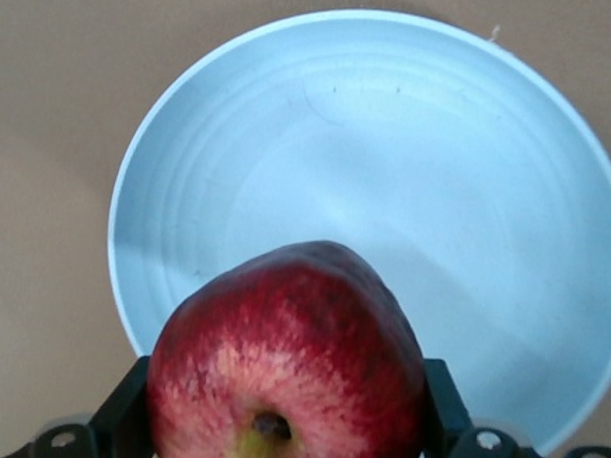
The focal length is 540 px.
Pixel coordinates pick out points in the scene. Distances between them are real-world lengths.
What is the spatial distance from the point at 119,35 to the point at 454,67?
0.137 metres

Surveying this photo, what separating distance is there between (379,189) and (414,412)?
105 mm

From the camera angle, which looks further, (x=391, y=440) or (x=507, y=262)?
(x=507, y=262)

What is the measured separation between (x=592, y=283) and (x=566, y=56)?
84mm

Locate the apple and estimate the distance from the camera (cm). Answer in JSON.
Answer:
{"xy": [286, 391], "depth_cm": 12.1}

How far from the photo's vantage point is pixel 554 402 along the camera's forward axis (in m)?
0.210

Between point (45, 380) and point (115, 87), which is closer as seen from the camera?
point (115, 87)

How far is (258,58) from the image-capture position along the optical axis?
0.655ft

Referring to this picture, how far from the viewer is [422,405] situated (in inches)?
5.21

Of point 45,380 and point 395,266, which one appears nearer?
point 395,266

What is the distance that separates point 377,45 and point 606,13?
81 millimetres

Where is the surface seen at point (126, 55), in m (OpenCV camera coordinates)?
(-0.075, -0.073, 0.226)

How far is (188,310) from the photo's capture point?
13.7cm

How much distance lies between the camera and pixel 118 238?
22.5 cm

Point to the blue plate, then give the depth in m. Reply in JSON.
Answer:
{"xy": [433, 175], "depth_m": 0.208}

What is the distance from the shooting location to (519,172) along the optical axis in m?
0.198

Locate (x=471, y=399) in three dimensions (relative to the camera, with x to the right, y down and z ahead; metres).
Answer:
(0.071, 0.072, 0.232)

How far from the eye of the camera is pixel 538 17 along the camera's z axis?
0.186m

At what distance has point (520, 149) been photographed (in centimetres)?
19.3
